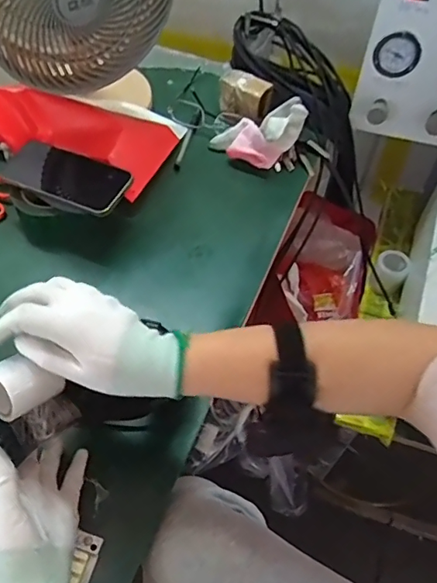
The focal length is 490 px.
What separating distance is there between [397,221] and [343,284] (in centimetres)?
19.1

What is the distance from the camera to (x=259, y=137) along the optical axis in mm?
699

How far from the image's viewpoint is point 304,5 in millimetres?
928

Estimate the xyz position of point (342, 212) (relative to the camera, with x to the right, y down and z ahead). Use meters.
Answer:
(0.199, -0.124, 0.850)

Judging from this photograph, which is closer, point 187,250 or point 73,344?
point 73,344

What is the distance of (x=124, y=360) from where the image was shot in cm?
36.4

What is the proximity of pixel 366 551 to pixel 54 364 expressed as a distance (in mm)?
975

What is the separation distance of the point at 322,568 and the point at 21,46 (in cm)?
68.6

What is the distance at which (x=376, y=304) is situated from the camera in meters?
0.79

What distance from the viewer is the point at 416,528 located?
1.02 meters

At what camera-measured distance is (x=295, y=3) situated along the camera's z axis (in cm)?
92.7

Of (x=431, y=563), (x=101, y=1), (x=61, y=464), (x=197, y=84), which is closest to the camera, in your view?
(x=61, y=464)

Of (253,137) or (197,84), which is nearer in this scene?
(253,137)

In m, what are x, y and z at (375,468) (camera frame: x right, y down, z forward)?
(0.332, 0.377, 1.034)

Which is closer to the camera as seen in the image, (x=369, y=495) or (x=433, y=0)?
(x=433, y=0)

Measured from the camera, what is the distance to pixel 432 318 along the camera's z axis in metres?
0.66

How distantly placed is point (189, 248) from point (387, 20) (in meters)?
0.38

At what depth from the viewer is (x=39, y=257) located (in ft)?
2.07

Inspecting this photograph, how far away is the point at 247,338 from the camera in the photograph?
38.6 cm

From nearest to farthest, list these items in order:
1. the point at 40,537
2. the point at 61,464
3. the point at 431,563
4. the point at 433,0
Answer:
the point at 40,537
the point at 61,464
the point at 433,0
the point at 431,563

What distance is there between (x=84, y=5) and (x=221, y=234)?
291mm

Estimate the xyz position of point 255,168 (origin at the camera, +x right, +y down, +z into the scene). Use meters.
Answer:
(0.048, -0.163, 0.705)

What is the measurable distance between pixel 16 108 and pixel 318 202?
46.8 cm
